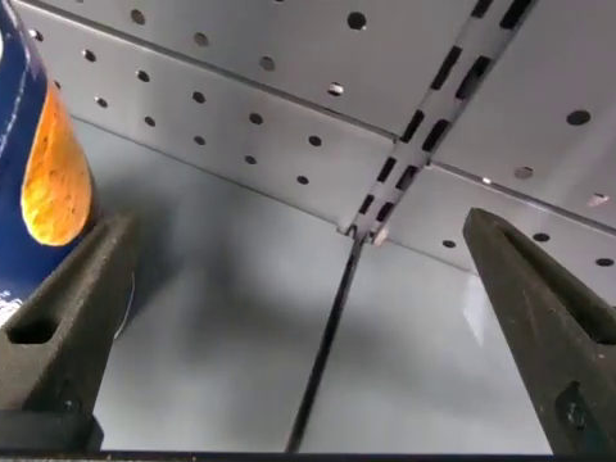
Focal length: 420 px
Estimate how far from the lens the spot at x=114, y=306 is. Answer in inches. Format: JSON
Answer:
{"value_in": 3.8}
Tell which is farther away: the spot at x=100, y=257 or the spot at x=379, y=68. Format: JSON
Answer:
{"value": "spot at x=379, y=68"}
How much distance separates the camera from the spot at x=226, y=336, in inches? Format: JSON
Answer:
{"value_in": 6.2}
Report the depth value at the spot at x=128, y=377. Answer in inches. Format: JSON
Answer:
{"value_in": 5.7}
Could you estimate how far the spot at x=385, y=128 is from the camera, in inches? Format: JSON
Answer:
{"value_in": 5.9}
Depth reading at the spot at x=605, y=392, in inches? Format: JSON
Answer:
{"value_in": 2.9}
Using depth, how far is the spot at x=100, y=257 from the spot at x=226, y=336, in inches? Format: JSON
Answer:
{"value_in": 2.9}
